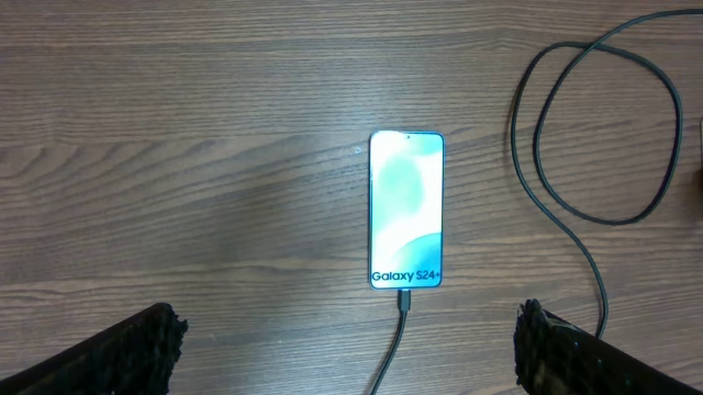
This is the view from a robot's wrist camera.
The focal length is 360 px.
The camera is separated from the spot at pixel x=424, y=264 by 36 cm.
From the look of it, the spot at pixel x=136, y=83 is 33 cm from the camera.
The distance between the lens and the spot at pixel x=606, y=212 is 40 cm.
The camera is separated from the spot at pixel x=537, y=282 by 39 cm.
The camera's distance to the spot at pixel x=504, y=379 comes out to 39 cm.
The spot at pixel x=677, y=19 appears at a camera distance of 40 cm.
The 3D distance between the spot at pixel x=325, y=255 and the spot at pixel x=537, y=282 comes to 24 cm.
